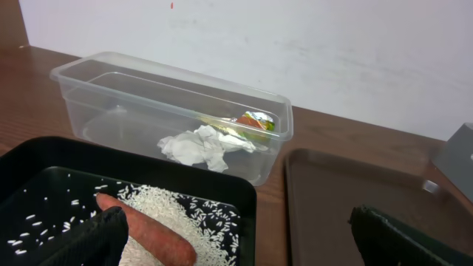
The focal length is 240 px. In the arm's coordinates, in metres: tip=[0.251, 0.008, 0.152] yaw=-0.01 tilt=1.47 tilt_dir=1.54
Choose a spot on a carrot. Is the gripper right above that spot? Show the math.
Carrot: at (166, 244)
Spot straight below the gripper: below the picture
Gap right in the picture ≈ -0.035 m
Gap up in the picture ≈ 0.068 m
Picture right, in the arm's axes = (cos(yaw), sin(yaw)) = (cos(-0.01), sin(-0.01)) = (1.000, -0.010)
Picture up, in the arm's axes = (-sin(yaw), cos(yaw)) = (0.010, 1.000)
Move = gap right × picture right + gap up × picture up = -0.035 × (1.000, -0.010) + 0.068 × (0.010, 1.000) = (-0.034, 0.068) m
Goal = tip + move = (0.251, 0.008) + (-0.034, 0.068) = (0.217, 0.076) m
Distance to move = √((-0.034)² + 0.068²) = 0.076 m
Lined up (within 0.02 m)? 0.076 ≥ 0.02, so no
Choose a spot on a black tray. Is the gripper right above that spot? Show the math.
Black tray: at (49, 158)
Spot straight below the gripper: below the picture
Gap right in the picture ≈ -0.201 m
Gap up in the picture ≈ 0.167 m
Picture right, in the arm's axes = (cos(yaw), sin(yaw)) = (cos(-0.01), sin(-0.01)) = (1.000, -0.010)
Picture up, in the arm's axes = (-sin(yaw), cos(yaw)) = (0.010, 1.000)
Move = gap right × picture right + gap up × picture up = -0.201 × (1.000, -0.010) + 0.167 × (0.010, 1.000) = (-0.199, 0.169) m
Goal = tip + move = (0.251, 0.008) + (-0.199, 0.169) = (0.052, 0.177) m
Distance to move = √((-0.199)² + 0.169²) = 0.261 m
Lined up (within 0.02 m)? 0.261 ≥ 0.02, so no
